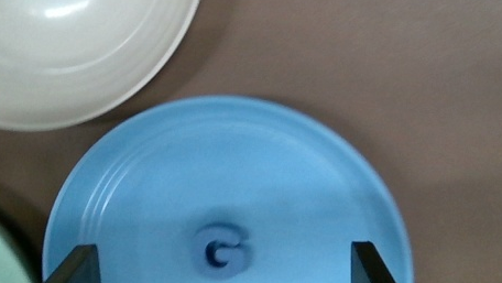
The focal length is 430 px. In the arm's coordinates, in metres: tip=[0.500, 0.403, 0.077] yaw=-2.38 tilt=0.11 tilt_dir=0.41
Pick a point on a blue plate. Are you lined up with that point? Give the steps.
Blue plate: at (224, 207)
Going straight down, the gripper lands at: (247, 191)
Offset right in the image ~ -0.013 m
Offset up in the image ~ -0.009 m
Image right, in the arm's axes = (cos(yaw), sin(yaw)) = (cos(-2.38), sin(-2.38)) = (-0.724, -0.690)
Image up, in the arm's axes = (-sin(yaw), cos(yaw)) = (0.690, -0.724)
Move = offset right * image right + offset up * image up = -0.013 * (-0.724, -0.690) + (-0.009) * (0.690, -0.724) = (0.003, 0.015) m
Target = tip + move = (0.500, 0.403) + (0.003, 0.015) = (0.503, 0.418) m
Length of the move = sqrt(0.003**2 + 0.015**2) = 0.015 m
Lined up (within 0.02 m)? 0.015 < 0.02, so yes
